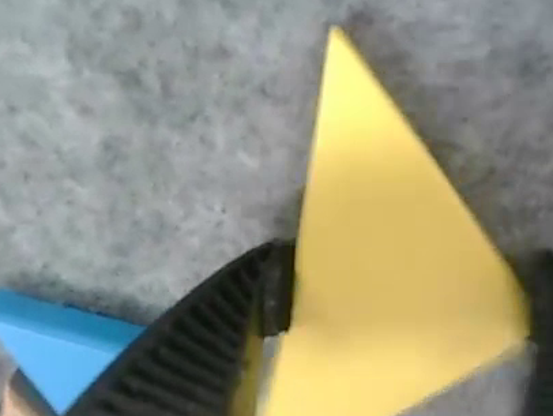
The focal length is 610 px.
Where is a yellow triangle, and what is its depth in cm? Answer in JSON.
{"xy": [409, 300], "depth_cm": 10.9}
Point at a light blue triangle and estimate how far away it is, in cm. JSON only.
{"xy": [60, 345], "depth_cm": 11.0}
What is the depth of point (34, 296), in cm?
11.5
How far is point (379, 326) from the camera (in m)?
0.111
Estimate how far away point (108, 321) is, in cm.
11.6
